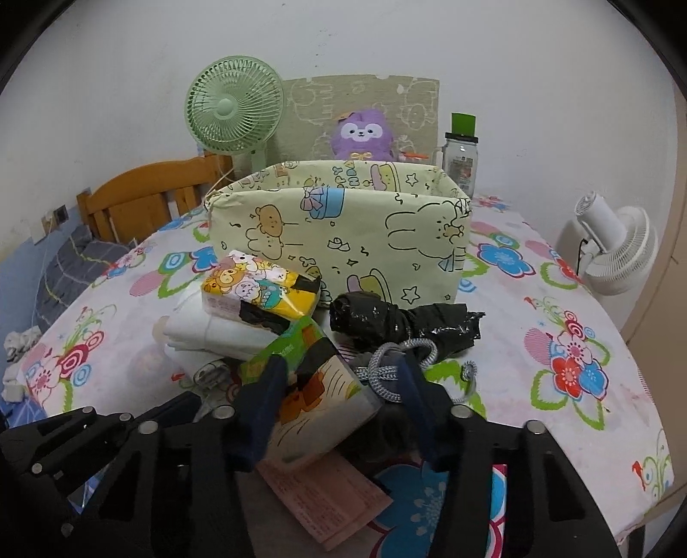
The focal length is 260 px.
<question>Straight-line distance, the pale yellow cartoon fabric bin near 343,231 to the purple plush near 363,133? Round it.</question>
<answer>44 centimetres</answer>
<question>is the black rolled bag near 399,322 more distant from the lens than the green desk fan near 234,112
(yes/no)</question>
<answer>no</answer>
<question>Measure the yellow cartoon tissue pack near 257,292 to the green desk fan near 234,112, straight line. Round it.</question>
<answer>43 centimetres</answer>
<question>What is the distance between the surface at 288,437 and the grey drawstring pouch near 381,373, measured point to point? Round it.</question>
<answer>5 centimetres</answer>
